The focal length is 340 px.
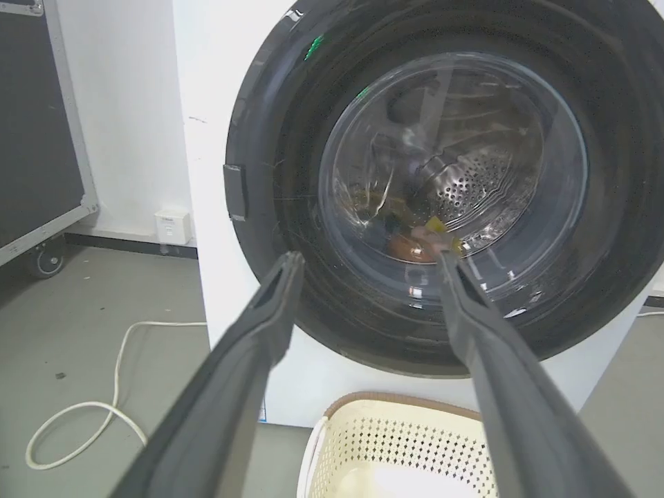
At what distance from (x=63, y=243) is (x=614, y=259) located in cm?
135.3

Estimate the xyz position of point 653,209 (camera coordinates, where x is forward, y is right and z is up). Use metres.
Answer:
(0.314, 0.342, 0.042)

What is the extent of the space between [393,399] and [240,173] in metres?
0.41

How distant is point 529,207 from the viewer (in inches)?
15.82

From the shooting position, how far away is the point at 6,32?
0.77m

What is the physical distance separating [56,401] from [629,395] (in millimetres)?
1226

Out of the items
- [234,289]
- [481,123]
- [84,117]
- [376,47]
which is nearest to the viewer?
[376,47]

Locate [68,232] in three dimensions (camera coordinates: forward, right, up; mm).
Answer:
(1197, -870, 55)

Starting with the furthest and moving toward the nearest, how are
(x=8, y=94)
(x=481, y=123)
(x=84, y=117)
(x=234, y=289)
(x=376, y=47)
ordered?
(x=84, y=117), (x=8, y=94), (x=234, y=289), (x=481, y=123), (x=376, y=47)

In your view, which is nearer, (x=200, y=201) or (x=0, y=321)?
(x=200, y=201)

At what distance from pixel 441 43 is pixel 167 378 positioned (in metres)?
0.78

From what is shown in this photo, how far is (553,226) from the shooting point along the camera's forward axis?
391mm

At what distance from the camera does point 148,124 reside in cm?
98.1

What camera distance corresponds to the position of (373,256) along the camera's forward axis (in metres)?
0.47

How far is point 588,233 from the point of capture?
35.1 cm

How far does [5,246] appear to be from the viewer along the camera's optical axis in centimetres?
85.7

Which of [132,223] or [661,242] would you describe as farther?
[132,223]

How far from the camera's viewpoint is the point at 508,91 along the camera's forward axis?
0.33 meters

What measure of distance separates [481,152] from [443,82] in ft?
0.32

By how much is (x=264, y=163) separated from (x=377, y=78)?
0.15 metres

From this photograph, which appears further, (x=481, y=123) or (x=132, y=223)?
(x=132, y=223)

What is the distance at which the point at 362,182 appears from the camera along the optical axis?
16.83 inches

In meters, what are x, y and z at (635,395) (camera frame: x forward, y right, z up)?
(0.701, 0.709, -0.349)
